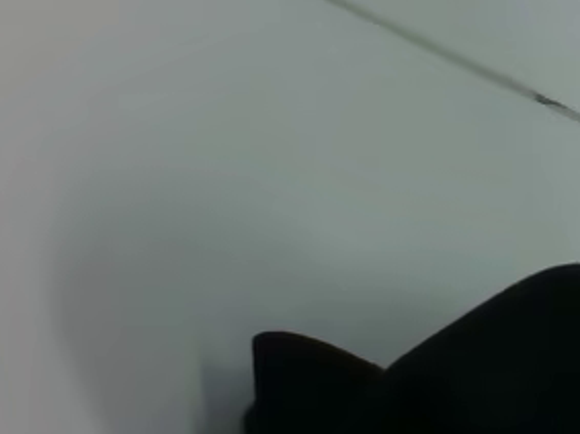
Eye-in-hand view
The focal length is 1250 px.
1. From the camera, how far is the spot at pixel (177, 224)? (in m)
about 0.242 m
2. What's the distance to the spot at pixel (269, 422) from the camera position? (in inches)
about 8.7 in
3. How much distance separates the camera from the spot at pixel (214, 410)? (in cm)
about 22.1 cm
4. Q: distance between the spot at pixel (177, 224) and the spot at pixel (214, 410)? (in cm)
about 4.0 cm
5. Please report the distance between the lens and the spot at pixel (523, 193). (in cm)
about 34.7 cm
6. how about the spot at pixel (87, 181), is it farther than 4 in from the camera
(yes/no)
yes
